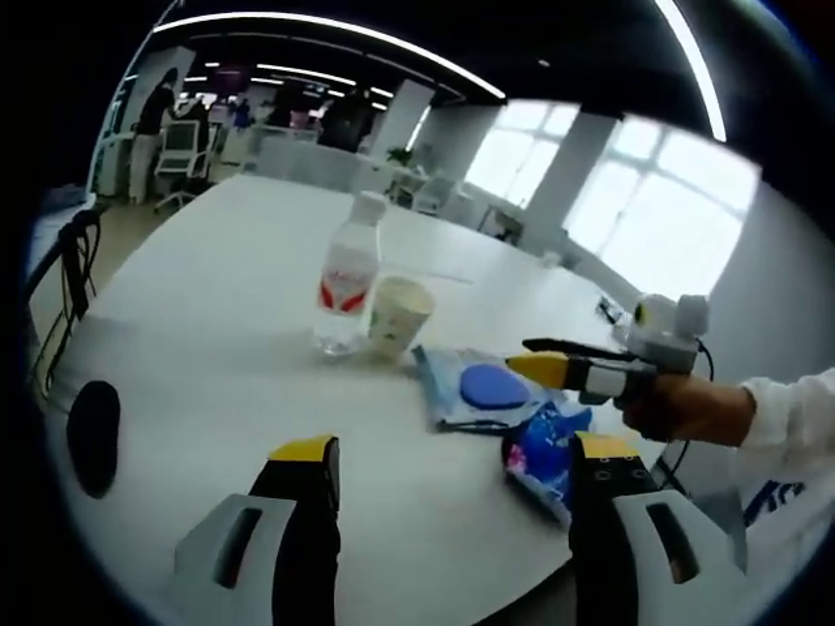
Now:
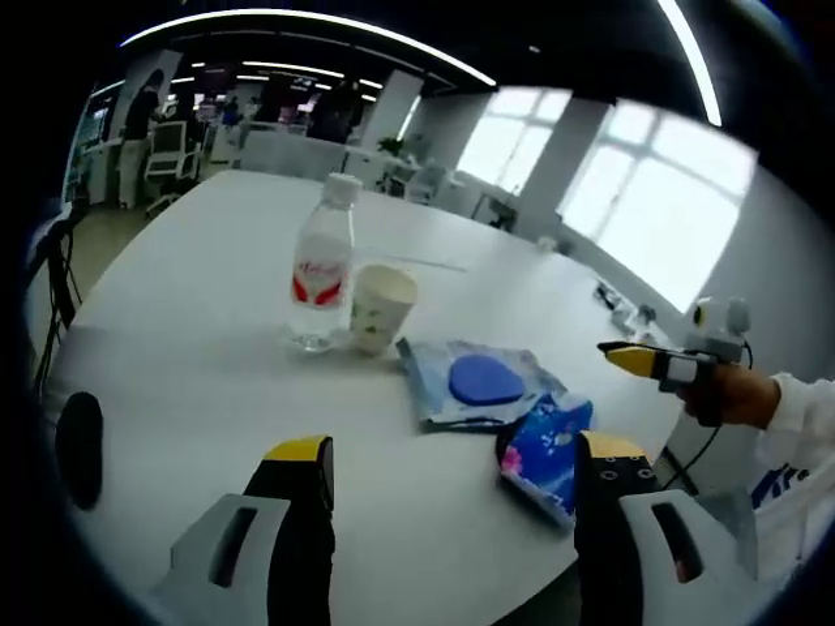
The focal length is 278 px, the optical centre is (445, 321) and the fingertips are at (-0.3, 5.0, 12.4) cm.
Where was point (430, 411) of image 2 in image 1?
[443, 412]
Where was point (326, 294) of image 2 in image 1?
[351, 301]
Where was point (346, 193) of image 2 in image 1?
[375, 211]
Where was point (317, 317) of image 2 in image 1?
[340, 323]
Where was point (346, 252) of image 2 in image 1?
[373, 265]
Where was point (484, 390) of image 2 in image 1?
[492, 396]
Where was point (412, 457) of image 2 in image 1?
[425, 455]
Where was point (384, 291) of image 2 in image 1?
[402, 301]
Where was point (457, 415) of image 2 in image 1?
[468, 417]
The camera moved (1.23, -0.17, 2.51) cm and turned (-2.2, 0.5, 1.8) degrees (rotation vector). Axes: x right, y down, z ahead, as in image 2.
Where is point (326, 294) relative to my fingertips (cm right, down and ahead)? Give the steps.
Match in image 1: (351, 301)
Lens distortion: too large to triangulate
Depth ~ 23.1 cm
Right of the camera ~ -10.6 cm
Down from the camera ~ -2.4 cm
Offset = (right, down, depth) - fingertips = (-10.6, -2.4, 23.1) - (-0.3, 5.0, 12.4) = (-10.3, -7.4, 10.7) cm
Would the fingertips close on that exact spot? no
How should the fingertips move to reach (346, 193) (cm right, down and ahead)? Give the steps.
Match in image 1: (375, 211)
Lens distortion: too large to triangulate
Depth ~ 19.6 cm
Right of the camera ~ -7.9 cm
Down from the camera ~ -10.2 cm
Offset = (right, down, depth) - fingertips = (-7.9, -10.2, 19.6) - (-0.3, 5.0, 12.4) = (-7.6, -15.2, 7.2) cm
Would the fingertips close on that exact spot? no
